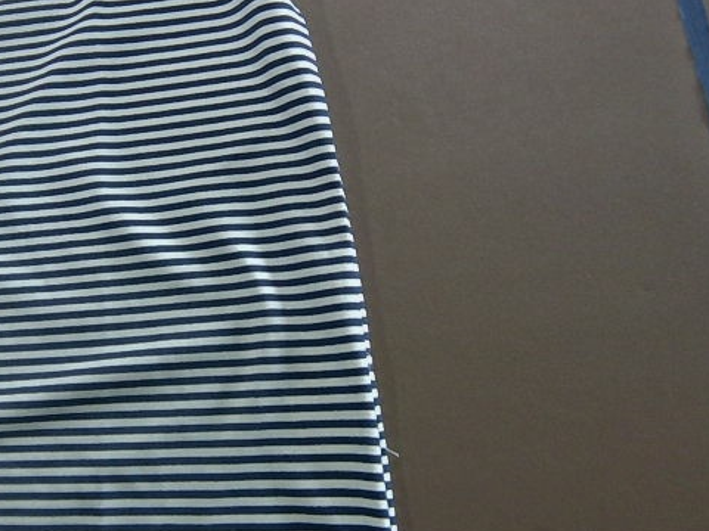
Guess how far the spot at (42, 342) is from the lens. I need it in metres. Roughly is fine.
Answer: Approximately 0.29 m
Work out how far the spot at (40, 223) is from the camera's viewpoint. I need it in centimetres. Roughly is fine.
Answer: Approximately 30 cm
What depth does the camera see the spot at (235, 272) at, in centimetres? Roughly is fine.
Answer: Approximately 28 cm
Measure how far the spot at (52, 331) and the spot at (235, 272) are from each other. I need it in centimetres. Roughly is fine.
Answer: Approximately 8 cm
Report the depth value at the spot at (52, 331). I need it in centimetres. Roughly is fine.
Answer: Approximately 29 cm
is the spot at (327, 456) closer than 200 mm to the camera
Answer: No
